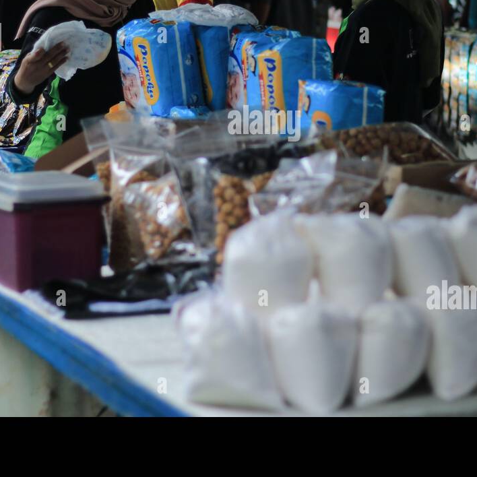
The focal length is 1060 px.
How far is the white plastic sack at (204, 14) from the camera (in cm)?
309.4
